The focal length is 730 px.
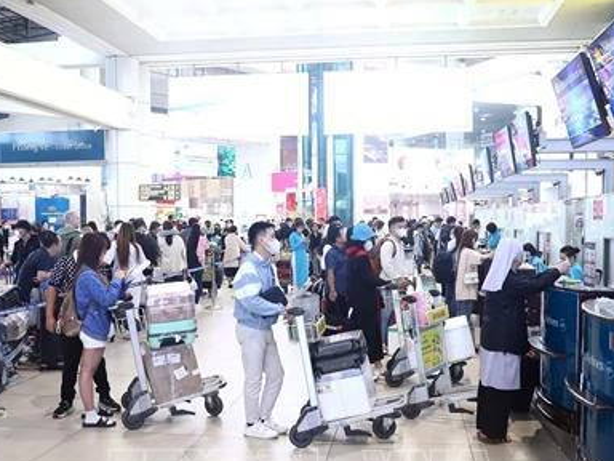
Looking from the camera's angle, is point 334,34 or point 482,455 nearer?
point 482,455

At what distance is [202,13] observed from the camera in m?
15.4

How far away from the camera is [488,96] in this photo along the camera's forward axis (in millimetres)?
29657

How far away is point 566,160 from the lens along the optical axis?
11972 mm

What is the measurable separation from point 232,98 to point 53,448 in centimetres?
1810

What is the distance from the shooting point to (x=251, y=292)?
5628 mm

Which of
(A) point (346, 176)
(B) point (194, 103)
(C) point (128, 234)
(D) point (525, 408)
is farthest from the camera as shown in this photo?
(A) point (346, 176)

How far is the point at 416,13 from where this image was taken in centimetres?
1549

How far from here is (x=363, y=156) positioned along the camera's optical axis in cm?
3413

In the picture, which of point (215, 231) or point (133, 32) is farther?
point (215, 231)

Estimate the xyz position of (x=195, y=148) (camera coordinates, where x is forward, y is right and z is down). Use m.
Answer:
(42.03, -6.36, -4.69)

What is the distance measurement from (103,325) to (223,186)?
28.7 meters

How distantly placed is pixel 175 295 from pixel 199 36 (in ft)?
39.1

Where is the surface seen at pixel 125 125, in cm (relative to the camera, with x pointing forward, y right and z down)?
(1855, -458, -263)

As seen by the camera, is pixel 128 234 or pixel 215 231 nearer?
pixel 128 234

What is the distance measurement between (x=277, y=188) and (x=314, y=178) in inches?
110

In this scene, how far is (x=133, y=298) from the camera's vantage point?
6.95 meters

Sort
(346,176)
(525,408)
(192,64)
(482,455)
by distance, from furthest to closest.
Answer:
1. (346,176)
2. (192,64)
3. (525,408)
4. (482,455)

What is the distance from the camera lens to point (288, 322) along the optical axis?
552 cm

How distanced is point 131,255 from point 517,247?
522cm

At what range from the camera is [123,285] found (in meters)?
6.33

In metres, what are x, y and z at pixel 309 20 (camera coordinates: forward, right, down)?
(15.76, 0.05, -4.46)

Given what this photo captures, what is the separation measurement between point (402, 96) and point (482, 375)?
16142 millimetres
